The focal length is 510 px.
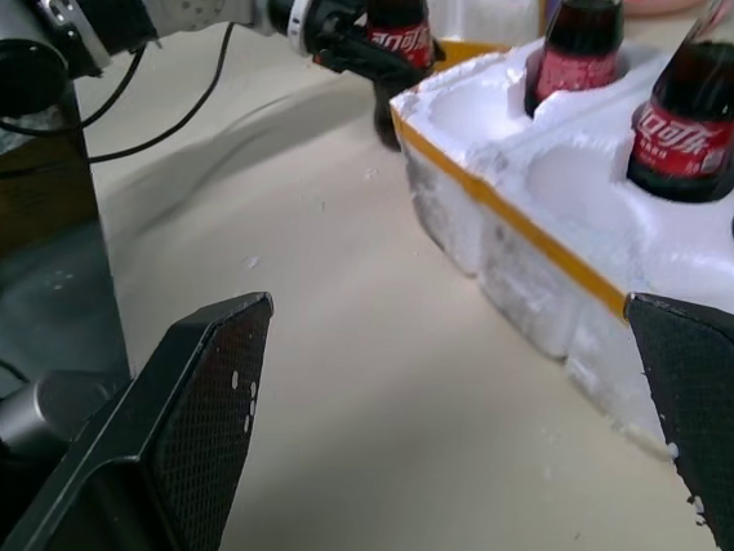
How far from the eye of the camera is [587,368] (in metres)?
0.268

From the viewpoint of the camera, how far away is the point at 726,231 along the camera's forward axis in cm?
26.4

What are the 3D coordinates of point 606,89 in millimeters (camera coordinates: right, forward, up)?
(154, 320, 119)

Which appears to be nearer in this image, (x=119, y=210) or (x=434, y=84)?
(x=434, y=84)

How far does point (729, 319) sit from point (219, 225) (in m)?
0.388

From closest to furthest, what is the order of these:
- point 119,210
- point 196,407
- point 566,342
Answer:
point 196,407
point 566,342
point 119,210

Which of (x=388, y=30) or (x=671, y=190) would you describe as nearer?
(x=671, y=190)

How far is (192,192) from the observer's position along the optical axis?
448mm

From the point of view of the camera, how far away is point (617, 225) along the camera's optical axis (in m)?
0.279

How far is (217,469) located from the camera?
72 mm

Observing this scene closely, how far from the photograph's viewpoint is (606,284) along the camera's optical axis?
0.220 metres

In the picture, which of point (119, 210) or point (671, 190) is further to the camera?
point (119, 210)

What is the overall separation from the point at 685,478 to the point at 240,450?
7.2 centimetres

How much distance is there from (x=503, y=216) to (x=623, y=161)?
3.50 inches

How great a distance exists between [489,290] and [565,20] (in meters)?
0.174

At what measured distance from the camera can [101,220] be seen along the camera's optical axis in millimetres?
438

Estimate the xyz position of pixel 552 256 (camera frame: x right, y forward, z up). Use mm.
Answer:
(90, 244, 9)

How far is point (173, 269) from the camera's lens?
393 mm

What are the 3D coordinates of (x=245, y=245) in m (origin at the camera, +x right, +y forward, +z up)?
(-0.094, 0.399, 0.023)

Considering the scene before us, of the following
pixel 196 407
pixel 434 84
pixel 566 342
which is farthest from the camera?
pixel 434 84

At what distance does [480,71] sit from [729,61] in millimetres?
149

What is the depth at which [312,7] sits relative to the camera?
375mm

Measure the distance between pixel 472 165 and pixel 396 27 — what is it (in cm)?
17.0
